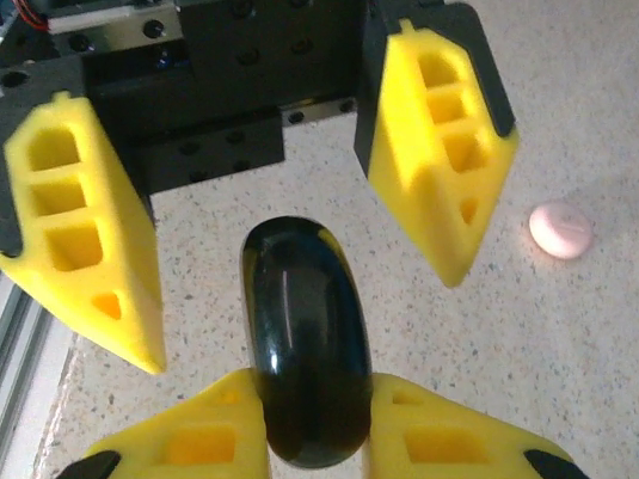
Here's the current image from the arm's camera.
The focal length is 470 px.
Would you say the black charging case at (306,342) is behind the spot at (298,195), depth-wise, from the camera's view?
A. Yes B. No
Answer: B
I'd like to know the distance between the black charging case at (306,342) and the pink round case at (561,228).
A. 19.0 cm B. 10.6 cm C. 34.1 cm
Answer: C
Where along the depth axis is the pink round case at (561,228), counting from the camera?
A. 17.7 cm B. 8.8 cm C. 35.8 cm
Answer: C
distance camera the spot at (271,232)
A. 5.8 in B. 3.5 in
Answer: B
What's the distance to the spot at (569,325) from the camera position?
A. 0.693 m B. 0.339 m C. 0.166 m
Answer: B
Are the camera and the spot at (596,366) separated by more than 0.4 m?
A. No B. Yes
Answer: A
